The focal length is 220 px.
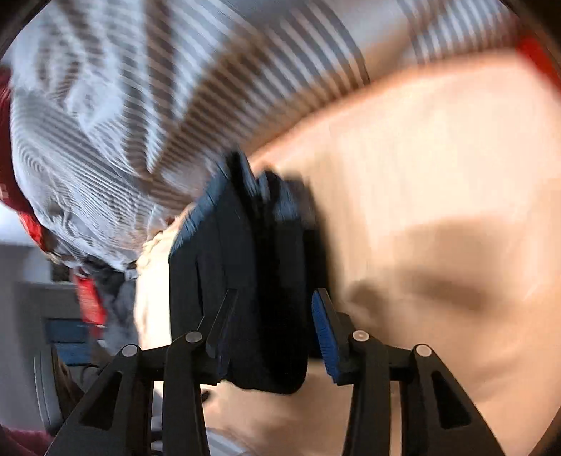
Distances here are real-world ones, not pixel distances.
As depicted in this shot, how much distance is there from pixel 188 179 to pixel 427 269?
1.071 ft

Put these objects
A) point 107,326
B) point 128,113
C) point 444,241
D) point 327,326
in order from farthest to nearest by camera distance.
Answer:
point 107,326, point 128,113, point 444,241, point 327,326

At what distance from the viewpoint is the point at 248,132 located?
24.1 centimetres

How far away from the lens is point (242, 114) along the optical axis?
0.212m

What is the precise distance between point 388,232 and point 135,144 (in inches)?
11.87

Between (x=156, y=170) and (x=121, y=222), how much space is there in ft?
0.728

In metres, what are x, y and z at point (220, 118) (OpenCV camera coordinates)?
(-0.064, -0.119, 0.213)

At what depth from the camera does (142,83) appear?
15.3 centimetres

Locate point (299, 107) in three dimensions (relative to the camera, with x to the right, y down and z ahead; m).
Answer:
(0.021, -0.131, 0.214)

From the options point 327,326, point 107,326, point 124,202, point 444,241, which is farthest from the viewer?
point 107,326

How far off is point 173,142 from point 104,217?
31.1cm

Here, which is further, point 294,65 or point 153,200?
point 153,200

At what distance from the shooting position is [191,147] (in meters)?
0.247

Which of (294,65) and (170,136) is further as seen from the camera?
(170,136)

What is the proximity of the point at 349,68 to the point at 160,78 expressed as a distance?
0.586 feet

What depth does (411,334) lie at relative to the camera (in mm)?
138

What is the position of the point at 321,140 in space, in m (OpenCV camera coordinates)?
(0.046, -0.098, 0.230)

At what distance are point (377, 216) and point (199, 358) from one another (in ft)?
0.562

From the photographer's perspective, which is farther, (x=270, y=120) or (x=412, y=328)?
(x=270, y=120)

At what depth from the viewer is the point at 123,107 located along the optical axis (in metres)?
0.177

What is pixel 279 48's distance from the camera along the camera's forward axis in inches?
5.51

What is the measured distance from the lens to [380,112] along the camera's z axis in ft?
0.603

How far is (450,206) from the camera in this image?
137 millimetres
